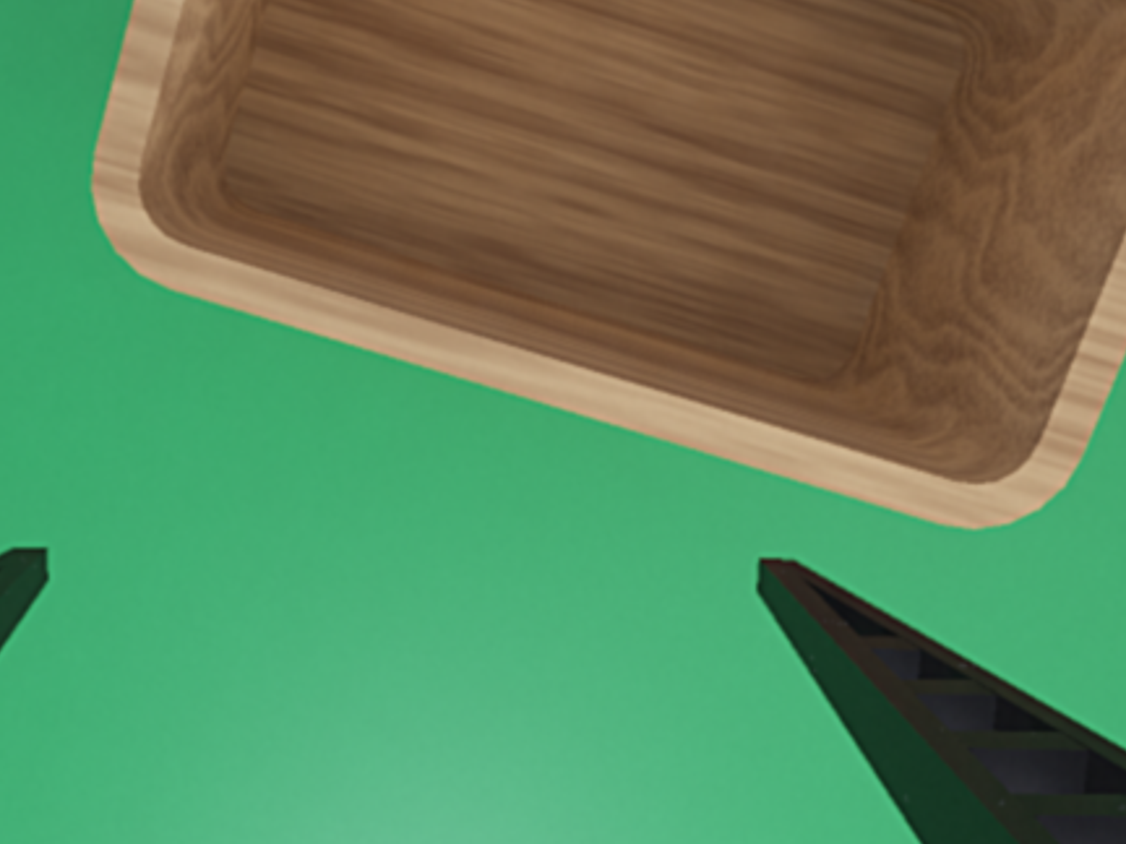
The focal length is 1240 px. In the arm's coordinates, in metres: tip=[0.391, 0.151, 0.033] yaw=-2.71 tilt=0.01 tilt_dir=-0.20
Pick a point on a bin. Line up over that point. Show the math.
Bin: pixel (668, 95)
Spot straight below the gripper: (411, 373)
Offset right in the picture: about 0.051 m
Offset up in the picture: about 0.059 m
Picture right, in the arm's axes = (cos(yaw), sin(yaw)) = (cos(-2.71), sin(-2.71)) = (-0.908, -0.418)
Picture up, in the arm's axes = (-sin(yaw), cos(yaw)) = (0.418, -0.908)
Move = offset right * picture right + offset up * picture up = 0.051 * (-0.908, -0.418) + 0.059 * (0.418, -0.908) = (-0.022, -0.075) m
Target = tip + move = (0.391, 0.151) + (-0.022, -0.075) = (0.369, 0.076) m
Length of the move = sqrt((-0.022)^2 + (-0.075)^2) = 0.078 m
Lined up before moving (within 0.02 m)? 0.078 >= 0.02, so no
